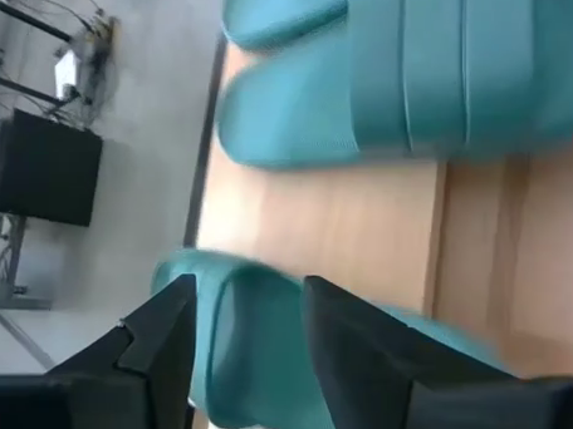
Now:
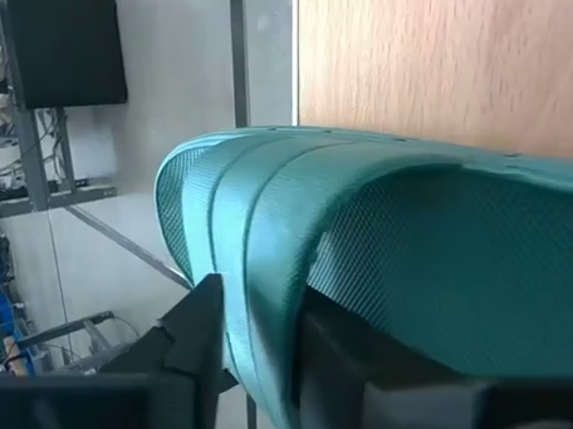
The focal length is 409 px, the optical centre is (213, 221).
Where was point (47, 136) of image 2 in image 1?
[1, 238]
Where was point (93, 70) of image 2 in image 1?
[66, 193]
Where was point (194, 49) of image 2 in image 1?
[158, 198]
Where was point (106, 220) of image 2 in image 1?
[30, 332]
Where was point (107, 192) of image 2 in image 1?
[42, 304]
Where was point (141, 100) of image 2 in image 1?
[101, 228]
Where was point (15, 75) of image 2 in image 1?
out of view
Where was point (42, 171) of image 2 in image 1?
out of view
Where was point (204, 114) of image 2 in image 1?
[153, 253]
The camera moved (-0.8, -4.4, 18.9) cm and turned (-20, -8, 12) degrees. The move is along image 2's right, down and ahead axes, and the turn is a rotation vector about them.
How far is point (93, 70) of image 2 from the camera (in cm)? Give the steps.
Same point in image 1: (66, 193)
Lens distortion: small
Without the rotation = (66, 193) rotated by (20, 8, -12) degrees = (102, 73)
Disparity in x = 102 - 93 = 9 px, too small to triangulate
Depth: about 221.1 cm
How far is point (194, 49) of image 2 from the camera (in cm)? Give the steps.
Same point in image 1: (158, 198)
Lens distortion: small
Without the rotation = (158, 198) rotated by (20, 8, -12) degrees = (194, 55)
Disparity in y = 55 - 49 = 6 px, too small to triangulate
Depth: about 177.1 cm
